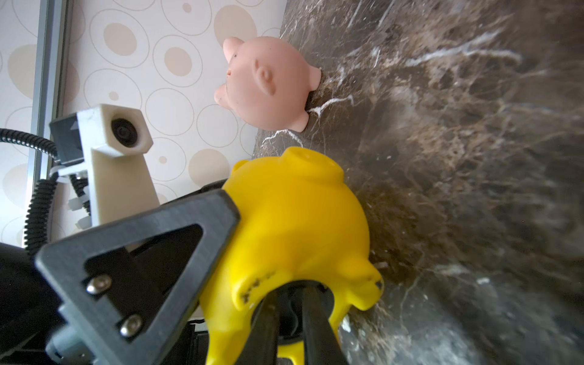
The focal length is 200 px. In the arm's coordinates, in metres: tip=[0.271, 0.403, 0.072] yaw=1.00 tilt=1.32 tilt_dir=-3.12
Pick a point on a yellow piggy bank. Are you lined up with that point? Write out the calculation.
Yellow piggy bank: pixel (301, 237)
Where the gripper would land if lowered straight down: (296, 298)
Gap right in the picture ≈ 0.019 m
Gap up in the picture ≈ 0.022 m
Picture right, in the arm's axes = (cos(yaw), sin(yaw)) = (cos(1.00), sin(1.00)) = (0.540, 0.841)
Picture up, in the arm's axes = (-sin(yaw), cos(yaw)) = (-0.841, 0.540)
Move = gap right × picture right + gap up × picture up = 0.019 × (0.540, 0.841) + 0.022 × (-0.841, 0.540) = (-0.008, 0.028) m
New position = tip + move = (0.271, 0.403) + (-0.008, 0.028) = (0.263, 0.431) m
Length of the move = √((-0.008)² + 0.028²) = 0.029 m
Lined up (within 0.02 m)? 0.029 ≥ 0.02, so no
